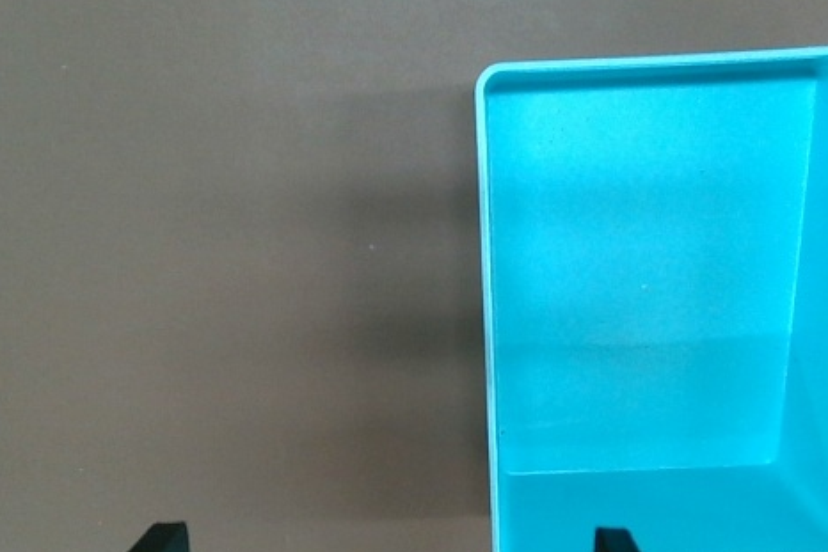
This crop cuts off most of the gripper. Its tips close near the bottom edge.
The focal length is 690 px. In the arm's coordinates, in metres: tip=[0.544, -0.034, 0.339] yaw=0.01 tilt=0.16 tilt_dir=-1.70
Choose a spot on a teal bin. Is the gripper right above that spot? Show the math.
Teal bin: pixel (697, 217)
Going straight down, the gripper lands at: (433, 251)
Gap right in the picture: about 0.185 m
Gap up in the picture: about 0.023 m
Picture right, in the arm's axes = (cos(yaw), sin(yaw)) = (cos(0.01), sin(0.01)) = (1.000, 0.010)
Picture up, in the arm's axes = (-sin(yaw), cos(yaw)) = (-0.010, 1.000)
Move = gap right * picture right + gap up * picture up = 0.185 * (1.000, 0.010) + 0.023 * (-0.010, 1.000) = (0.185, 0.025) m
Goal = tip + move = (0.544, -0.034) + (0.185, 0.025) = (0.729, -0.009) m
Length of the move = sqrt(0.185^2 + 0.025^2) = 0.187 m
Lined up (within 0.02 m)? 0.187 >= 0.02, so no
